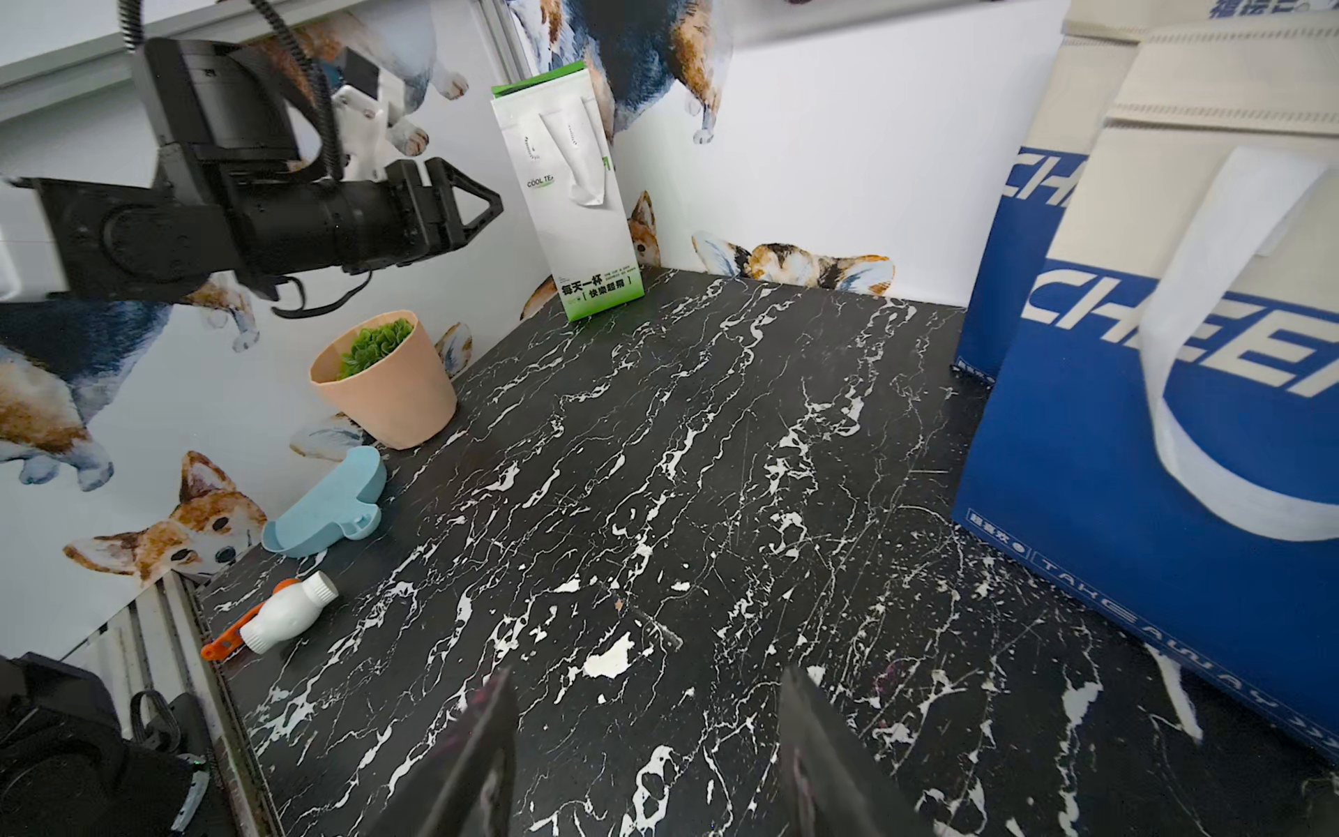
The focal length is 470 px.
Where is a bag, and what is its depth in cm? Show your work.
Location: (546, 111)
Endpoints: (527, 206), (616, 178)
Size in pixels = sqrt((616 - 527)**2 + (206 - 178)**2) = 93 px
Real size ~ 11.8 cm
Depth = focal length * real size / size in pixels = 470 * 11.8 / 93 = 59.6 cm
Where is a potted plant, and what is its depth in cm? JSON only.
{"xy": [379, 373], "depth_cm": 51.6}
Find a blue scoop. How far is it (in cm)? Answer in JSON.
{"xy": [337, 513], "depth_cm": 51.2}
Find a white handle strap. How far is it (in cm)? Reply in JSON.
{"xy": [1201, 271], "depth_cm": 18.4}
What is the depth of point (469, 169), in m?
0.703
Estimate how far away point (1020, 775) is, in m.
0.249
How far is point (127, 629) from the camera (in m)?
0.510
